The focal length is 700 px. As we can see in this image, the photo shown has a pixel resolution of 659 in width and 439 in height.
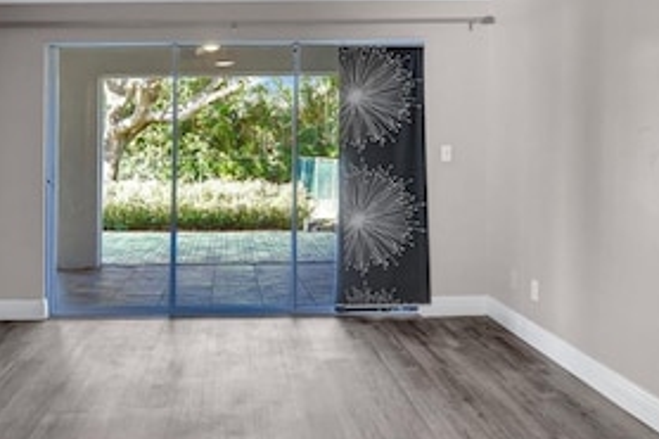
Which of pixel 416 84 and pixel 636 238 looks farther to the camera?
pixel 416 84

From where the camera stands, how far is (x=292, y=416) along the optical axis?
11.4 ft

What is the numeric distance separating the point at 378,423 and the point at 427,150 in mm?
2448

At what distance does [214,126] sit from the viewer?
5.69 m

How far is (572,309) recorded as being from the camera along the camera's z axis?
168 inches

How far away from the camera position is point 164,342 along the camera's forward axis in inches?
181

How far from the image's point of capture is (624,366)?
376 cm

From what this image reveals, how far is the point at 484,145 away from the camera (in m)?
5.37

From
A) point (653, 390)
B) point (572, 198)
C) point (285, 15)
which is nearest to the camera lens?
point (653, 390)

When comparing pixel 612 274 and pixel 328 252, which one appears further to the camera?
pixel 328 252

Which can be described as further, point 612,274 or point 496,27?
point 496,27

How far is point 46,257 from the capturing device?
5060 millimetres

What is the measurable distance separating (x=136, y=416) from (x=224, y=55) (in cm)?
307

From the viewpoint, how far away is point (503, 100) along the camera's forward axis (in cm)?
512

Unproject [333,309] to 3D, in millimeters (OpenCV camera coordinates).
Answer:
(-5, 667, 5441)

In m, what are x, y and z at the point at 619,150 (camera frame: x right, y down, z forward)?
(1.44, -0.37, 3.73)

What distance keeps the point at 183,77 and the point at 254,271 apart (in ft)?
6.49

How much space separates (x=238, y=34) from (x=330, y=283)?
2.26 m

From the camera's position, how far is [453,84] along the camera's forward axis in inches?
209

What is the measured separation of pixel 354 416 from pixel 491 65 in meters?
2.96

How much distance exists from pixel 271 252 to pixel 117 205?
153 centimetres

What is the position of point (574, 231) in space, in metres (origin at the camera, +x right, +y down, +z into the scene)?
(1.37, 0.05, 4.22)

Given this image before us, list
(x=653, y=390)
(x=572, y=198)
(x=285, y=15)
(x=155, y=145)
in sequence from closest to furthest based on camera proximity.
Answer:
(x=653, y=390), (x=572, y=198), (x=285, y=15), (x=155, y=145)
